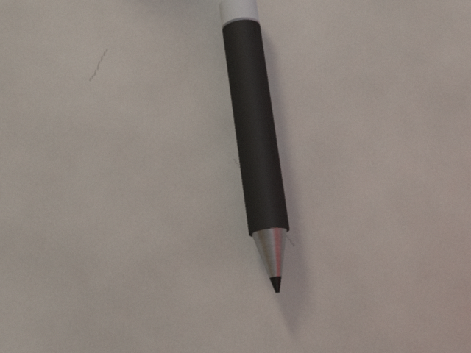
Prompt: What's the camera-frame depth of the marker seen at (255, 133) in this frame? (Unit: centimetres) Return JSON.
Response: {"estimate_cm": 32.4}

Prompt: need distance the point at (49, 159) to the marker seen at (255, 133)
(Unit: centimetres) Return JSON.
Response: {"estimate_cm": 7.9}

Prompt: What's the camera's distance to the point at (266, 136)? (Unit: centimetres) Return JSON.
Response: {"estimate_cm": 32.4}

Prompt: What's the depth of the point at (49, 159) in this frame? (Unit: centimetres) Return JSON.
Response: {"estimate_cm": 33.0}

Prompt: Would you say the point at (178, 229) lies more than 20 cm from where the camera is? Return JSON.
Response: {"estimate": true}

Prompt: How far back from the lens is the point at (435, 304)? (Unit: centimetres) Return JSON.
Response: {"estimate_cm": 32.7}

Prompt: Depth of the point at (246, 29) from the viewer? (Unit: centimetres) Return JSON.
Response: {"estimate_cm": 33.6}

